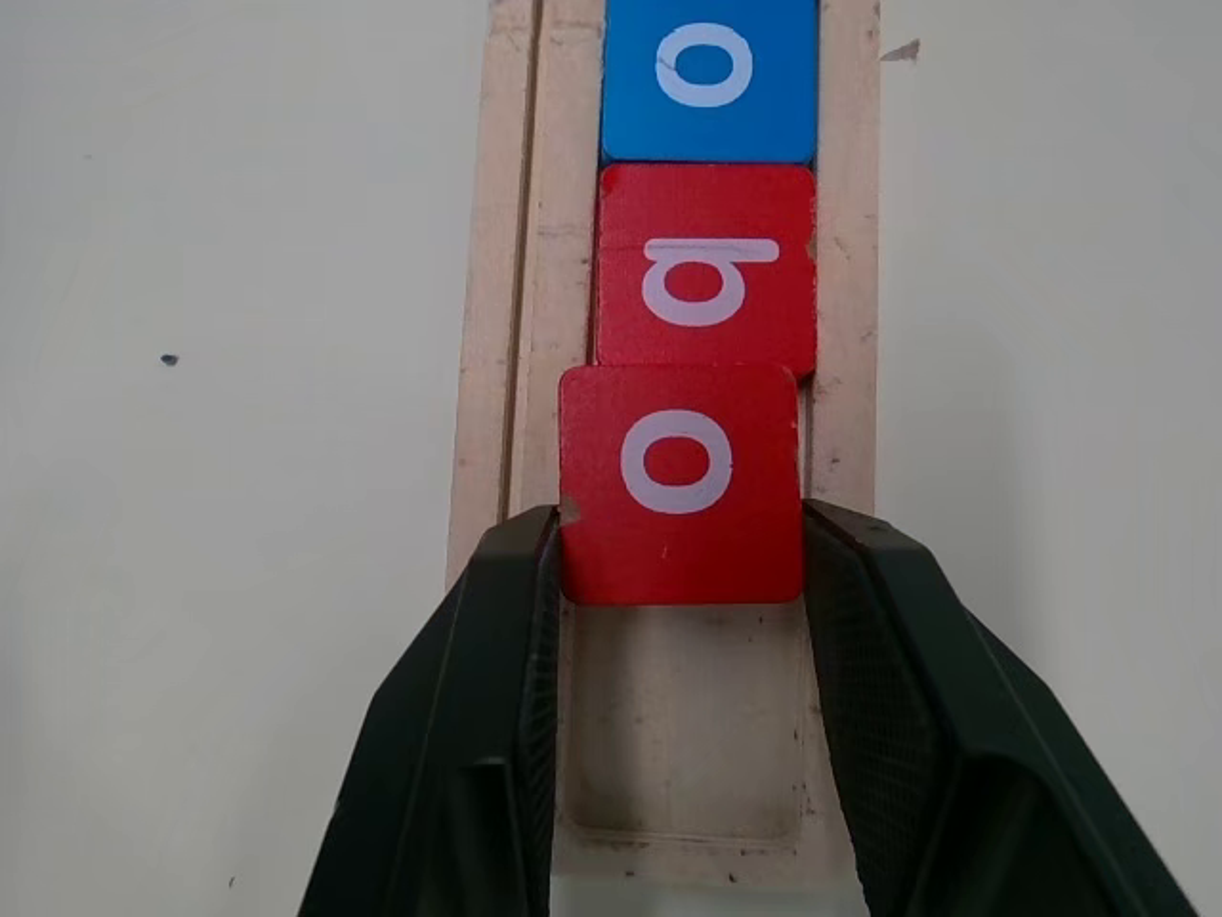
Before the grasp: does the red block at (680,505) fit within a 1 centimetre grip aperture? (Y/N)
N
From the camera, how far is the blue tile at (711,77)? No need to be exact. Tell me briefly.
Depth: 11 centimetres.
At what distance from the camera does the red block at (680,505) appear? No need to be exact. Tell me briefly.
About 9 centimetres.
